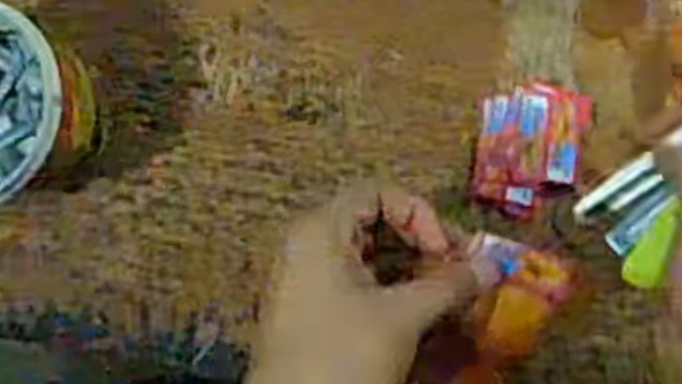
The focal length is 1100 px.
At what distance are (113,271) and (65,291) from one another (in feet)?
0.101

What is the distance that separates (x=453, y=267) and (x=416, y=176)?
0.592 feet

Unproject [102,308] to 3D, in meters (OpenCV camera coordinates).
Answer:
(-0.143, 0.070, 0.662)

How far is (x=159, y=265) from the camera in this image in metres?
0.669

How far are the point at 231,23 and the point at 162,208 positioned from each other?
12.1 cm

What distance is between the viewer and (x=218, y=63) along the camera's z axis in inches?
26.41

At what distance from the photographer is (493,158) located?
25.80 inches

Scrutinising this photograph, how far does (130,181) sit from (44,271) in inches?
2.93

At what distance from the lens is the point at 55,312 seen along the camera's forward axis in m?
0.660

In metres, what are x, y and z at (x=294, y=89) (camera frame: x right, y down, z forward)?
(-0.028, -0.063, 0.672)

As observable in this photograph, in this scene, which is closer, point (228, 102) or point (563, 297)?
point (563, 297)

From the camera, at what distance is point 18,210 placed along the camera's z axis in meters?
0.666

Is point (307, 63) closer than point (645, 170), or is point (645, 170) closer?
point (645, 170)

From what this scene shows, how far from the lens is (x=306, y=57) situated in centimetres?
67.3

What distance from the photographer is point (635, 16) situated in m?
0.651

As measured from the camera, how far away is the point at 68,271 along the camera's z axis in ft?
2.181

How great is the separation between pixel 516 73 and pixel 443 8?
5.9 centimetres

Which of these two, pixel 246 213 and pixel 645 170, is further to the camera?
pixel 246 213

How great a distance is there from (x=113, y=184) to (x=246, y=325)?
0.385ft

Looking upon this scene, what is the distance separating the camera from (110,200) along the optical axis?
670 millimetres

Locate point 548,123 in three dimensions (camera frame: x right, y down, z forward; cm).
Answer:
(12.3, -4.1, 65.8)
